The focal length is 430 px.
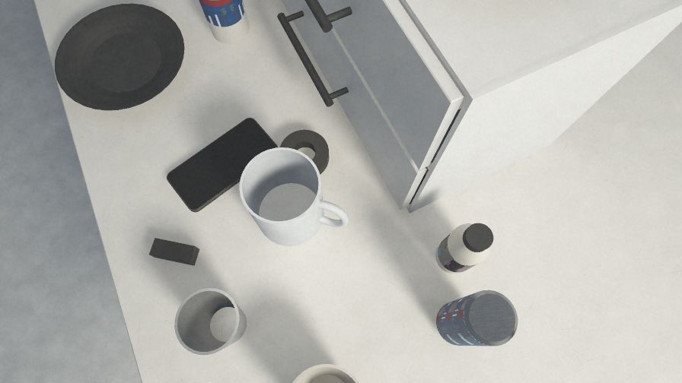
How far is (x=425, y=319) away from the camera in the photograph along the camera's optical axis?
21.63 inches

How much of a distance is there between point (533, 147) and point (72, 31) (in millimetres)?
703

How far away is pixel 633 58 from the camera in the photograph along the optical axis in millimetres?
425

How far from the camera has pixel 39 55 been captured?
1.774 meters

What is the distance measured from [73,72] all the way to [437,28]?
1.876 feet

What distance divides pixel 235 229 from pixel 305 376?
219mm

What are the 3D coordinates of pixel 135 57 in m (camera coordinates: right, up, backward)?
(-0.318, 0.208, -0.671)

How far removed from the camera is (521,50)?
33.3 cm

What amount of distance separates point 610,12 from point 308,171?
1.108 feet

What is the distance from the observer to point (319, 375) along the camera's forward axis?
20.06 inches

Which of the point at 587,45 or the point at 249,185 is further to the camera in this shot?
the point at 249,185

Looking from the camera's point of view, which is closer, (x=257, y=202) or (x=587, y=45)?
(x=587, y=45)

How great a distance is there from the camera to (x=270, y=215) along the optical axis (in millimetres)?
589

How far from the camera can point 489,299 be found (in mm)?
427

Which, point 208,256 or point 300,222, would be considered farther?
point 208,256

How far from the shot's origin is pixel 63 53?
0.655 metres

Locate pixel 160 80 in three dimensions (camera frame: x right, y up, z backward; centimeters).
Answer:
(-26.9, 16.7, -64.8)
